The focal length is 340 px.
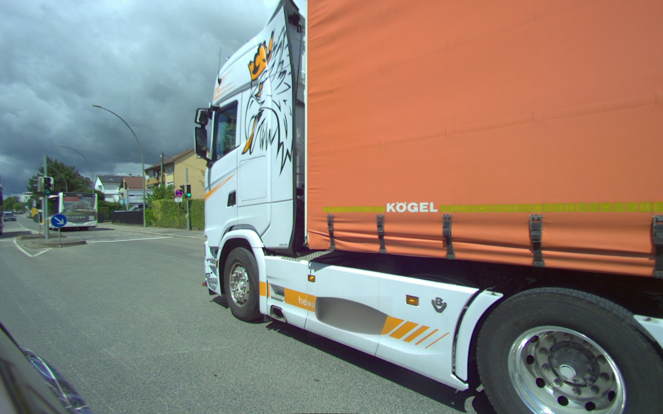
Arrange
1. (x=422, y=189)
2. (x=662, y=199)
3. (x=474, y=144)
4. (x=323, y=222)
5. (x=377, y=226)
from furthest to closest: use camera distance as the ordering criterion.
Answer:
(x=377, y=226) → (x=323, y=222) → (x=422, y=189) → (x=474, y=144) → (x=662, y=199)

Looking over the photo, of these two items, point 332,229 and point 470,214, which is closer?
point 470,214

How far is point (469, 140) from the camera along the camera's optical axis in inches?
90.4

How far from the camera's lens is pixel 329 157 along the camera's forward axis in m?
3.20

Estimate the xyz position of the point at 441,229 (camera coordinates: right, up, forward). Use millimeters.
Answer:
(809, -163, 2413)

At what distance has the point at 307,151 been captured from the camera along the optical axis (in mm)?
3547

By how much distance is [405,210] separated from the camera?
102 inches

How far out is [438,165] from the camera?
8.03ft

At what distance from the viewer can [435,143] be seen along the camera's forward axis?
2463mm

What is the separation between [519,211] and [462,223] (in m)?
0.42

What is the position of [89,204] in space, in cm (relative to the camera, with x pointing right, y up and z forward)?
(-1883, 8, 2742)

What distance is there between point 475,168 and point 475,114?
13.6 inches

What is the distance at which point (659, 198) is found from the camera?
1707 mm

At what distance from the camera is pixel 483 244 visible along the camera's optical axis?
2.26m

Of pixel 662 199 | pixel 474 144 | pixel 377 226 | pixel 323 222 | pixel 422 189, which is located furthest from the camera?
pixel 377 226

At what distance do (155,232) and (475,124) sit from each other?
87.9ft

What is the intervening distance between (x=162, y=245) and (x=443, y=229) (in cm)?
1579

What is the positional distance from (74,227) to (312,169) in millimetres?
30196

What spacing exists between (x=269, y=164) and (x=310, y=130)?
0.80 metres

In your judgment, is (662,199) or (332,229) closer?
(662,199)

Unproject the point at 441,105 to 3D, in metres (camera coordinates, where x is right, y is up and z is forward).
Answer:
(0.81, 0.69, 2.42)

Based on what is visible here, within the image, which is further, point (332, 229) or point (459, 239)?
point (332, 229)

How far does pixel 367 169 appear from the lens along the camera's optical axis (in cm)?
461
